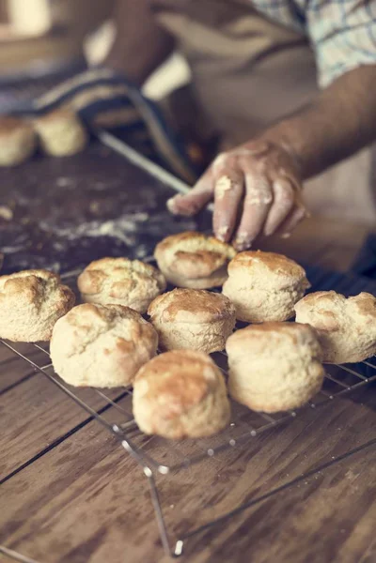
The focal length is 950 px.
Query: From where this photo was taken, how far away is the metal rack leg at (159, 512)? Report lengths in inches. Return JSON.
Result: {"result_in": 19.8}
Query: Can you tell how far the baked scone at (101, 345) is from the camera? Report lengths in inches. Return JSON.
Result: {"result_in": 21.6}
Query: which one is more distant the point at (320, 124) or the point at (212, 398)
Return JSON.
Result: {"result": "point at (320, 124)"}
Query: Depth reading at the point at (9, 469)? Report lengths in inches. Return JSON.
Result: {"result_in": 22.5}
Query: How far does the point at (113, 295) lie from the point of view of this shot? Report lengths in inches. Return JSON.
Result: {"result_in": 24.7}
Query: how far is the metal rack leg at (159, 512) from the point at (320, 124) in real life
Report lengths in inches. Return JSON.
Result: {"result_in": 15.2}
